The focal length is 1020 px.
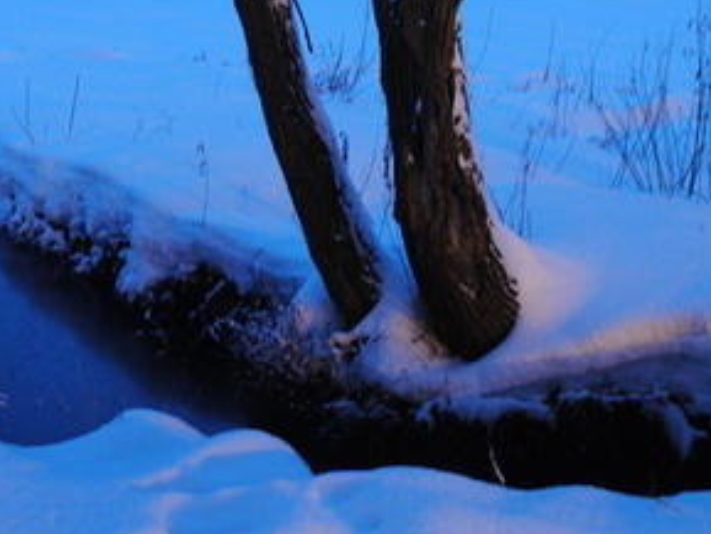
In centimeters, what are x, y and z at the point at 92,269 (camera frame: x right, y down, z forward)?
(-156, 1, 592)

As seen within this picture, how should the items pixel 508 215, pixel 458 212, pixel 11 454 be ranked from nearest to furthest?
pixel 11 454 < pixel 458 212 < pixel 508 215

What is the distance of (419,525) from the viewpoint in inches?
112

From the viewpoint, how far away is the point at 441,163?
150 inches

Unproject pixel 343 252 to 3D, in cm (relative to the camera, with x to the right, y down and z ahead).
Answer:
(-6, -7, 432)

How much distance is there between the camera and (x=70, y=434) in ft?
14.1

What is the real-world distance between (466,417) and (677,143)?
350cm

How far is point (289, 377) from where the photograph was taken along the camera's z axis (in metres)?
4.69

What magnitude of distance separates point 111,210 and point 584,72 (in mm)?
4990

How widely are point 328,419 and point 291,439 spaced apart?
6.9 inches

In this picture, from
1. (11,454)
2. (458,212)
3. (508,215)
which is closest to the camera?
(11,454)

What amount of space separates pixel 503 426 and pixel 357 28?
313 inches

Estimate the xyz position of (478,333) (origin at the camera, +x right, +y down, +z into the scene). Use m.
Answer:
(0.48, 0.25, 4.22)

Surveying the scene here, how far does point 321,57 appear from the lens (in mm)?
9594

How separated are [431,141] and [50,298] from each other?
2.85m

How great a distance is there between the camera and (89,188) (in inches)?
250

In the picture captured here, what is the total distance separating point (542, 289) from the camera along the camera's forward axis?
14.2ft

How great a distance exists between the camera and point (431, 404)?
14.0 ft

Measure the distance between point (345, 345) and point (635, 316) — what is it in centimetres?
118

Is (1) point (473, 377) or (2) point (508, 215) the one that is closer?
(1) point (473, 377)

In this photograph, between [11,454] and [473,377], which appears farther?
[473,377]

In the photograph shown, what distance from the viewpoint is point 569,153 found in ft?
22.8

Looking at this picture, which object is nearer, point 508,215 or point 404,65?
point 404,65
